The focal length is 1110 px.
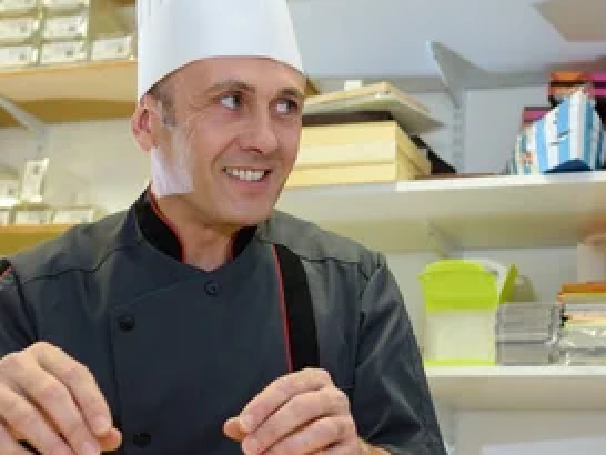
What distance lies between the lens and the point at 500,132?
289 centimetres

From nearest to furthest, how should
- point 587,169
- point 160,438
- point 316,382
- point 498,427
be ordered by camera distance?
point 316,382 → point 160,438 → point 587,169 → point 498,427

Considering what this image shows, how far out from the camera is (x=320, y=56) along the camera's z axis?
2.90m

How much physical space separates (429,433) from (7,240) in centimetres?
186

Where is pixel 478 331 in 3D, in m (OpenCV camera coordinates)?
(0.39, 0.23, 2.44)

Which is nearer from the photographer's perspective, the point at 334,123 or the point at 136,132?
the point at 136,132

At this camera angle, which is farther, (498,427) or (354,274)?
(498,427)

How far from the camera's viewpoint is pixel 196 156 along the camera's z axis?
1.59 meters

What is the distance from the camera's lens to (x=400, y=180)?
2.46 meters

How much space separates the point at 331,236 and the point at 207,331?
0.32m

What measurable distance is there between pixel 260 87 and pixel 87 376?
67 cm

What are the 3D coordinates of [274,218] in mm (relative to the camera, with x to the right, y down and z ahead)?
(-44, -14, 1771)

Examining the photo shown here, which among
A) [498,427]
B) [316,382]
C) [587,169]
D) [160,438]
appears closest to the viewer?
[316,382]

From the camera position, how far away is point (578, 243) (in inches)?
108

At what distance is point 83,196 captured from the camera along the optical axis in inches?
133

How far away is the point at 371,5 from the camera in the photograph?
102 inches

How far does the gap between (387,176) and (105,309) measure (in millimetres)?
1016

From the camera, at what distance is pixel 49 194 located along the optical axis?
318 centimetres

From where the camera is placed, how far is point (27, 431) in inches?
40.5

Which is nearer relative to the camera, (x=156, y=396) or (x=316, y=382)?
(x=316, y=382)

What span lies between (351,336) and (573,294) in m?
0.93

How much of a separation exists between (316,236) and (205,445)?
0.40m

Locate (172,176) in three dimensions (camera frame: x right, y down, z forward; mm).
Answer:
(-186, -74, 1629)
